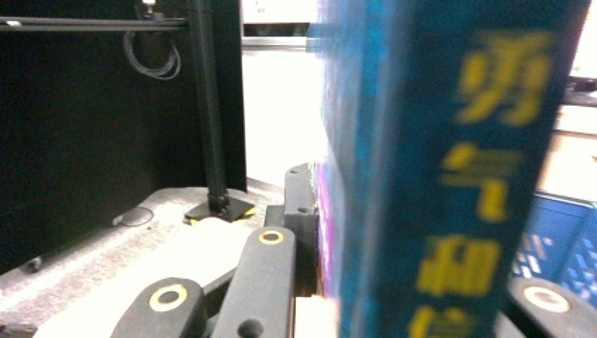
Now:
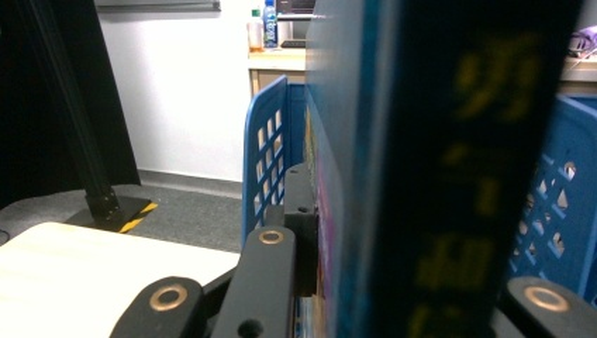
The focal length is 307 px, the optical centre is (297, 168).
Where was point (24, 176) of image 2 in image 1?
[169, 171]
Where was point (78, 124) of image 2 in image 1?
[213, 136]
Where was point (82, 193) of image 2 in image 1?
[204, 190]
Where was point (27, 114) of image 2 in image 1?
[181, 125]
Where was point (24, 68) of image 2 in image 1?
[186, 91]
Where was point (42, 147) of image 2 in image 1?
[185, 150]
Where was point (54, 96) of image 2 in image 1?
[201, 113]
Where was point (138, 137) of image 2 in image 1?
[252, 150]
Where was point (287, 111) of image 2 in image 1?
hidden
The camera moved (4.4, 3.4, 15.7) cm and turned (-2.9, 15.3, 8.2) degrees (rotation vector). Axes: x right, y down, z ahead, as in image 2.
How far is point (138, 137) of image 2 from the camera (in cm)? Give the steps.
In image 1: (252, 150)
Lens distortion: small
With the camera's turn undone = (252, 150) rotated by (2.9, -15.3, -8.2) degrees = (159, 146)
Parallax in x = 159 − 138 = 21 px
Pixels from centre = 159 − 297 = -138 px
Depth = (focal length × move right − pixels from centre × move ahead) ÷ parallax = (307 × 4.4 − (-138) × 15.7) ÷ 21 = (1350.8 − (-2166.6)) ÷ 21 = 3517.4 ÷ 21 = 167.5 cm
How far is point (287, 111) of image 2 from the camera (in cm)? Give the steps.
In image 1: hidden, so can't triangulate
Estimated depth ≈ 24.3 cm
